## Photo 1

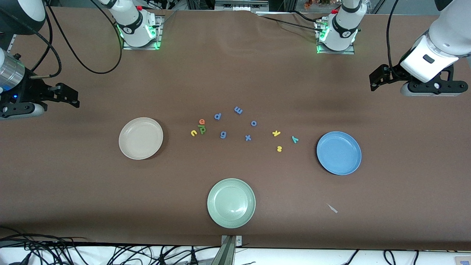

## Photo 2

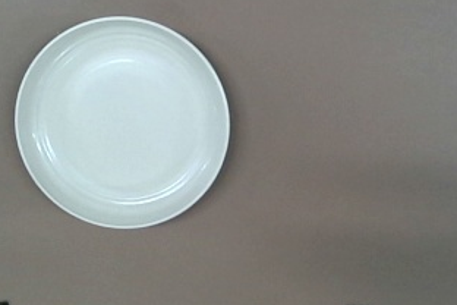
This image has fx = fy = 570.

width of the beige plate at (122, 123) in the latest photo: 200 millimetres
